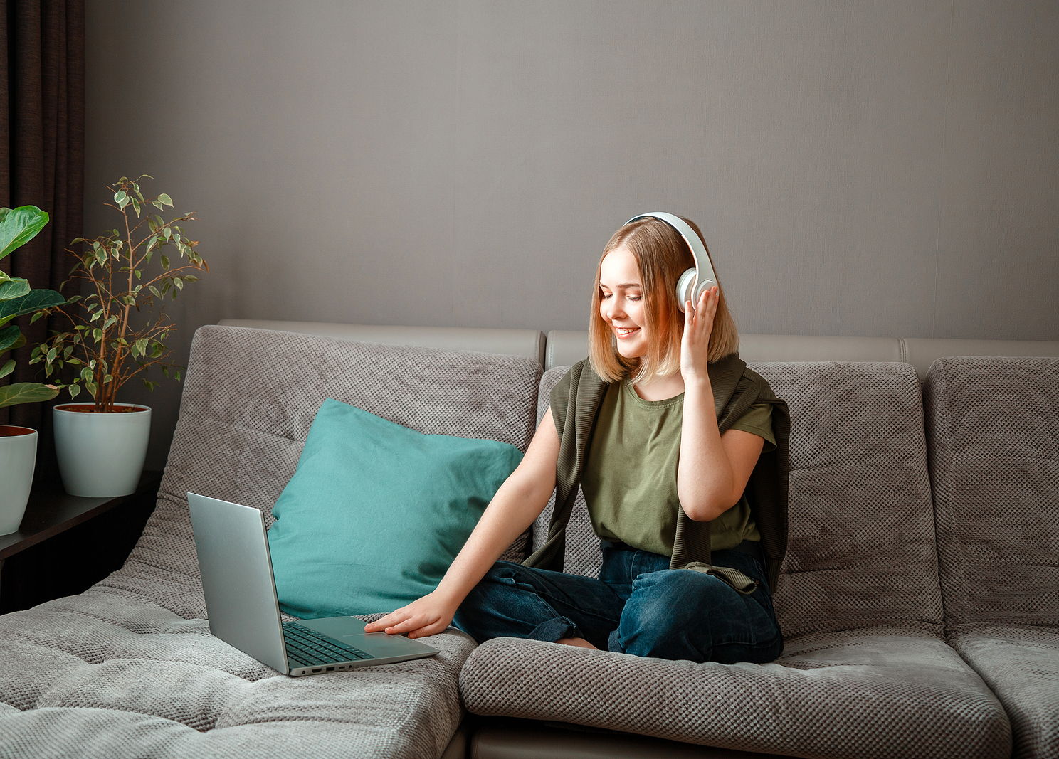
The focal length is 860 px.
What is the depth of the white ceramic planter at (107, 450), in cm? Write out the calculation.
Edge pixels: (53, 436), (149, 436)
Real size ~ 20.8 cm
Size in the image = 149 - 53 = 96 px
Depth = focal length * real size / size in the image = 860 * 20.8 / 96 = 186.3 cm
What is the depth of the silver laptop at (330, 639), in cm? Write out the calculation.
Edge pixels: (188, 492), (403, 661)
Real size ~ 38.7 cm
Size in the image = sqrt((403 - 188)**2 + (661 - 492)**2) = 273 px
Depth = focal length * real size / size in the image = 860 * 38.7 / 273 = 121.9 cm
